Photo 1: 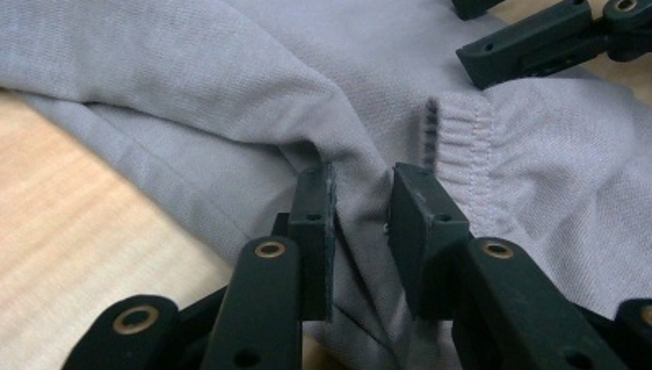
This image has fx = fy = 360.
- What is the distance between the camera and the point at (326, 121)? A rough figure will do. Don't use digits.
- Ninety-nine millimetres
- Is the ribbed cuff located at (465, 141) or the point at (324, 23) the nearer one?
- The ribbed cuff located at (465, 141)
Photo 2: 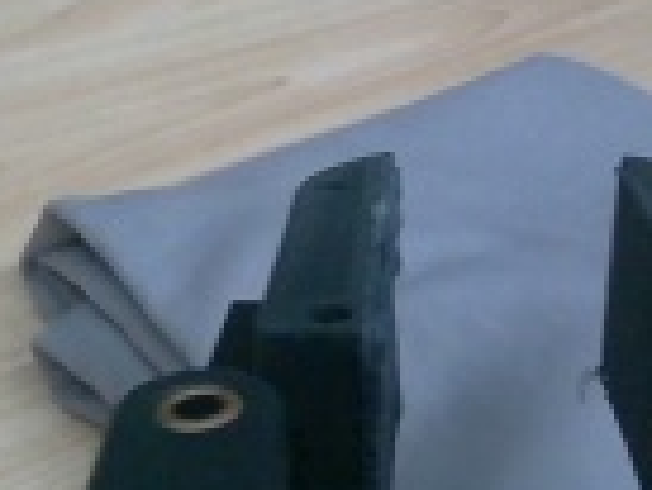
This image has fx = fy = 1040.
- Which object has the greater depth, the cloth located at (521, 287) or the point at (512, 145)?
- The point at (512, 145)
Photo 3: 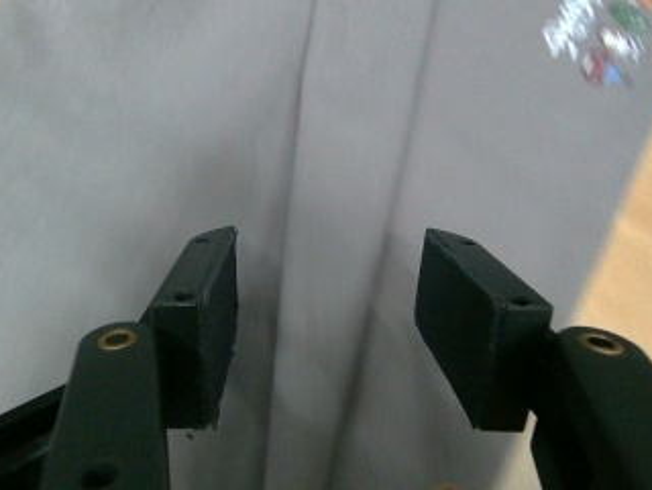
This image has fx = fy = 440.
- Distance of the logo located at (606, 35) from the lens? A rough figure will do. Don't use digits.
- One hundred seventy-six millimetres
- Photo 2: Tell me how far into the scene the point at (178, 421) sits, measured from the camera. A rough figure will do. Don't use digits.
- Seventy-three millimetres
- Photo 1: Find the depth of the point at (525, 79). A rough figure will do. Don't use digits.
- One hundred twenty-three millimetres
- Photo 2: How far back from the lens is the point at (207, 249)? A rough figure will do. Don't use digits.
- Two hundred forty-two millimetres
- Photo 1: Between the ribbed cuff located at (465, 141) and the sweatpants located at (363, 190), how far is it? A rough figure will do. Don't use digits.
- Thirty-three millimetres
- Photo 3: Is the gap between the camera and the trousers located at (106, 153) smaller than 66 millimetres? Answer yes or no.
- No
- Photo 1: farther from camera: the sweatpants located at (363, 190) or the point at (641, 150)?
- The point at (641, 150)
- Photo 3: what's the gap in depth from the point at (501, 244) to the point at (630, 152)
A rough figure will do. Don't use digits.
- Fifty millimetres
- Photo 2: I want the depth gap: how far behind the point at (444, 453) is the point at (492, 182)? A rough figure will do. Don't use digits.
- Eighty-seven millimetres
